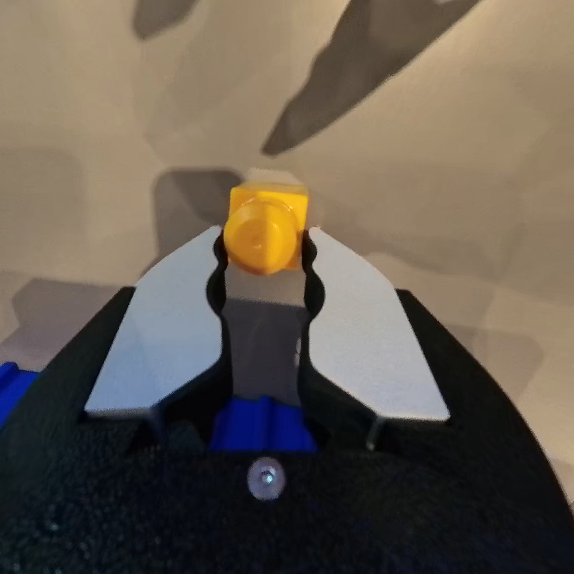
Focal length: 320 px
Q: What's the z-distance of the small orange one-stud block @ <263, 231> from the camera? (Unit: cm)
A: about 11.1 cm
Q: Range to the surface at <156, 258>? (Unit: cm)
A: about 18.4 cm
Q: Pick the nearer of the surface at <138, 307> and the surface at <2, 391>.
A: the surface at <138, 307>
